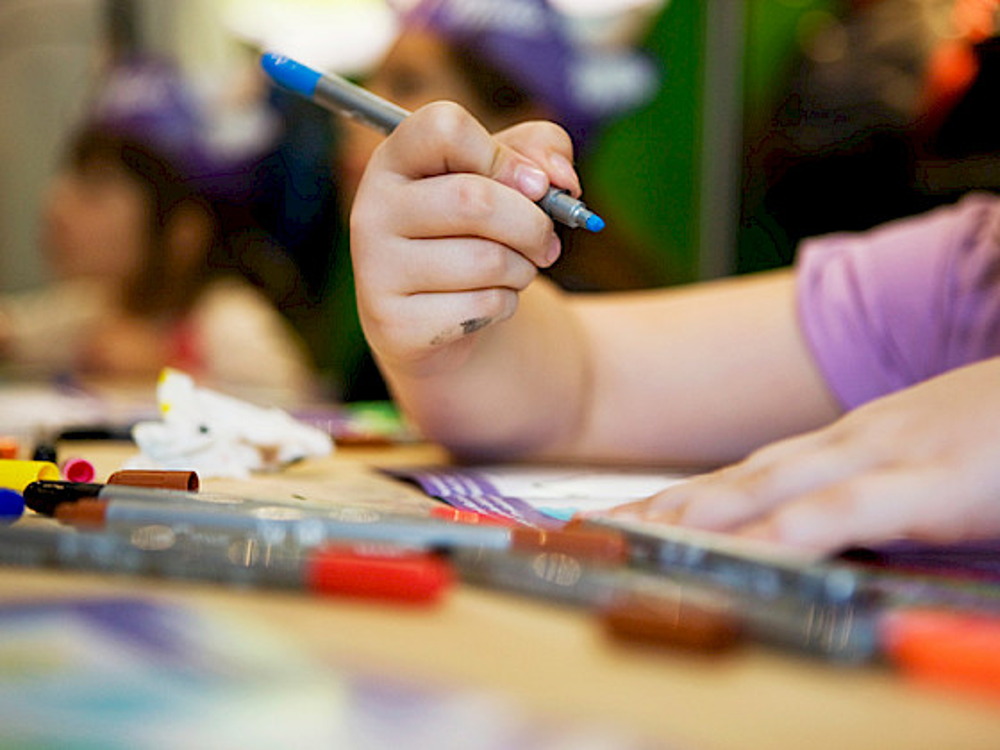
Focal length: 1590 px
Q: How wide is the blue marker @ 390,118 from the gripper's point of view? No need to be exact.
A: Approx. 1cm
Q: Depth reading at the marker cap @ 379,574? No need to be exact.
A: Approx. 40cm
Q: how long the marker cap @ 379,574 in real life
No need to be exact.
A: Approx. 4cm
